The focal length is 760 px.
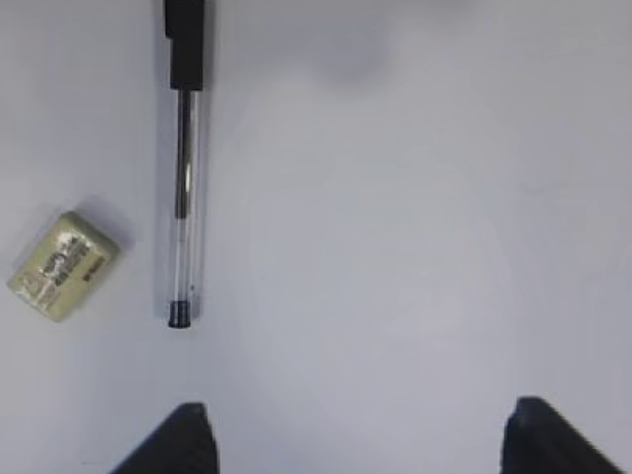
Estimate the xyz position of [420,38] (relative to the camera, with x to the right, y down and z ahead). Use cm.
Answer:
(3.5, -6.7, 25.8)

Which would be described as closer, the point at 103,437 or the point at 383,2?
the point at 383,2

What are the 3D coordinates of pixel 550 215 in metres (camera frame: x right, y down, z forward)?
(0.083, -0.008, 0.268)

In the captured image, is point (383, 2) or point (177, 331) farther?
point (177, 331)

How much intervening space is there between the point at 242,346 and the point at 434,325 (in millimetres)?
71

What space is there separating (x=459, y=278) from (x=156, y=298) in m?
0.109

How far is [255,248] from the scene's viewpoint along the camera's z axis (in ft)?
0.901

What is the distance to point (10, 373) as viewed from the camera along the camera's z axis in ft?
0.942

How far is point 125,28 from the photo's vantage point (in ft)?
0.857

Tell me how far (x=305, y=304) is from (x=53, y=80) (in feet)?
0.374

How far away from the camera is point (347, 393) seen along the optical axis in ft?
0.932

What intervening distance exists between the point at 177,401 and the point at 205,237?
0.063m

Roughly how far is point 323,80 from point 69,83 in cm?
8.5

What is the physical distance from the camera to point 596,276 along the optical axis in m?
0.271

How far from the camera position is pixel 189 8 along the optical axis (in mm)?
252

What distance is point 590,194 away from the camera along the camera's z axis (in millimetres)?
265

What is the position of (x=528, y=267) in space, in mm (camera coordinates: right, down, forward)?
(76, 11, 272)

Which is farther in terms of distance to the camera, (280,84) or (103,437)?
(103,437)

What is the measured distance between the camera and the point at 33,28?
263 mm

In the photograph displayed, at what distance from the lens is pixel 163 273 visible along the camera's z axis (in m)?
0.277

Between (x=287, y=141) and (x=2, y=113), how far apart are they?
0.096 metres
